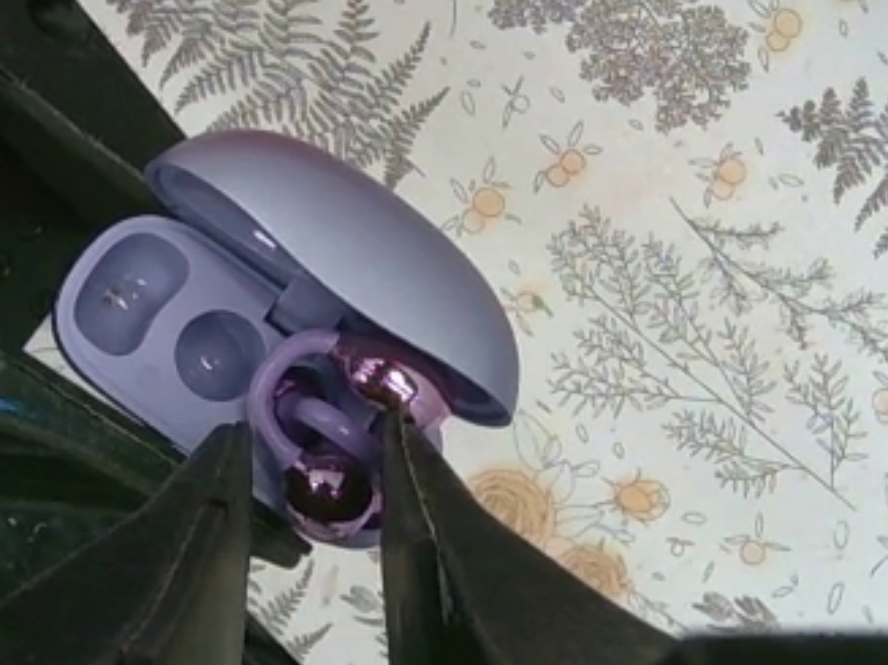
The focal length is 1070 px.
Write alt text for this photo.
A dark two-fingered gripper reaches over an open purple case on a floral-patterned surface.
How far is the purple earbud at [335, 460] from the end effector fingertips, in millimeters? Reply in plain English.
Around 8 mm, I'd say.
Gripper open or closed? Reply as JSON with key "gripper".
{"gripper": "open"}
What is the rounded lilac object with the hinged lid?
An earbud charging case
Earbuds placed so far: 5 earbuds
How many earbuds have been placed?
5 earbuds
